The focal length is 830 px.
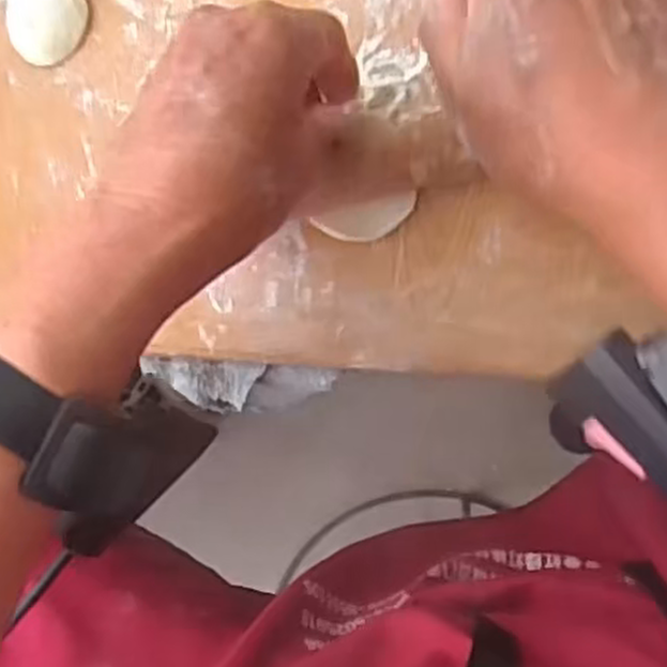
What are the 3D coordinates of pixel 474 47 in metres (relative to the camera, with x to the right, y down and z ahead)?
(0.051, -0.102, 0.338)

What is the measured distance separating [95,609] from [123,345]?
0.658 feet

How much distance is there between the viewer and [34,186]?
0.408m

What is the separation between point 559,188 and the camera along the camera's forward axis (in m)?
0.315

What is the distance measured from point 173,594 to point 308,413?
0.477 metres

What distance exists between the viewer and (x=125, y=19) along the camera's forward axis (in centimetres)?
41.1

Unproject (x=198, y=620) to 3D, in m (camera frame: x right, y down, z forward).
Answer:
(-0.073, 0.155, 0.425)

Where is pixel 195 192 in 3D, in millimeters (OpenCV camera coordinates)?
(-45, -43, 275)

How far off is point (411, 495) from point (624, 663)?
524mm

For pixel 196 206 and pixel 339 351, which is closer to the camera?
pixel 196 206

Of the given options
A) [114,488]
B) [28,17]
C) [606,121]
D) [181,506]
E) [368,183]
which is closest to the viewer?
[114,488]

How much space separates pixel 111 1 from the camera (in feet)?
1.348

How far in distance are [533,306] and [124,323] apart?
196mm

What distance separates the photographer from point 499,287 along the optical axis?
0.386 metres

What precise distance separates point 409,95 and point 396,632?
0.826 ft

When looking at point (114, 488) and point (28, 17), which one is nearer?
point (114, 488)

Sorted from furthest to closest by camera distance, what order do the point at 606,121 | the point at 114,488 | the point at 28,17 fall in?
1. the point at 28,17
2. the point at 606,121
3. the point at 114,488

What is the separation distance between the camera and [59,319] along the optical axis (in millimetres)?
252

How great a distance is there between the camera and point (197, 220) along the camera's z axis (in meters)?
0.271

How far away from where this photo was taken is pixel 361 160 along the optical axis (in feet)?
1.187

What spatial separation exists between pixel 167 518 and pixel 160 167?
63.9 centimetres

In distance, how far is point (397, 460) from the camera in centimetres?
90.9

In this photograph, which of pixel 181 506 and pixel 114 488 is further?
pixel 181 506
